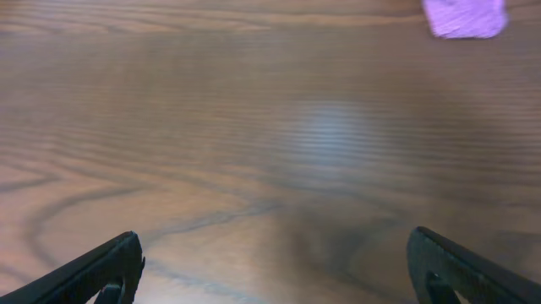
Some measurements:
### I need the offset from my fingertips to the cloth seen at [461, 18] along my own left/right, up/down and forward/back axes. In cm, please.
right 15.9, up 7.8, forward 18.0

